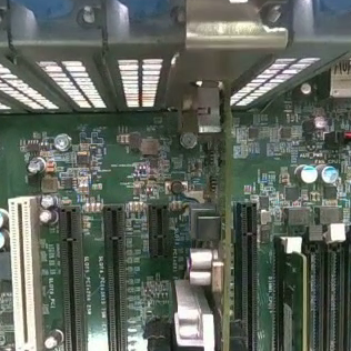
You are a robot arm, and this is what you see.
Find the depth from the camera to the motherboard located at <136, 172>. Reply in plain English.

The distance from the camera to the motherboard located at <136, 172> is 205 mm.

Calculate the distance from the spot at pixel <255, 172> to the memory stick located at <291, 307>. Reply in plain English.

From the spot at pixel <255, 172> to the memory stick located at <291, 307> it is 64 mm.

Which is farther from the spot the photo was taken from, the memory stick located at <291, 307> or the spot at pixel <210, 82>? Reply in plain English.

Depth comparison of the memory stick located at <291, 307> and the spot at pixel <210, 82>: the farther is the memory stick located at <291, 307>.

